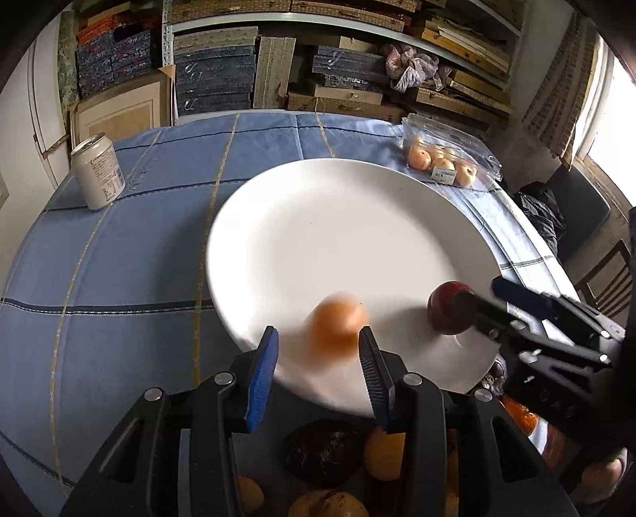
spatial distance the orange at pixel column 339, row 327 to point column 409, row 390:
6.1 centimetres
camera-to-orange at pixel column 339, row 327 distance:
12.6 centimetres
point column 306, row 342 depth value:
15.2 centimetres
